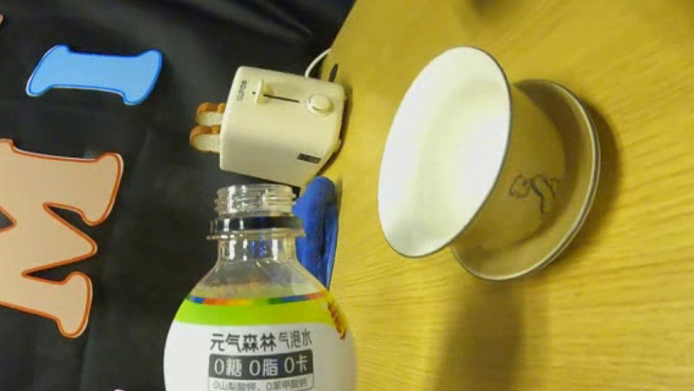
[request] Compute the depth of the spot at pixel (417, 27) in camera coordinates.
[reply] 35.0 centimeters
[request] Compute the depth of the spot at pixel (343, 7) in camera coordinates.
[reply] 69.7 centimeters
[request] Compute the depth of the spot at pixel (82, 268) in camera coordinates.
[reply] 53.3 centimeters
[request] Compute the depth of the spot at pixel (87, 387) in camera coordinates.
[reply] 45.1 centimeters
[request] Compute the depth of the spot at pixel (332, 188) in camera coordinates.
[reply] 44.8 centimeters
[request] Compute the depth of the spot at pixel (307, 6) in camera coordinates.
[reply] 69.3 centimeters
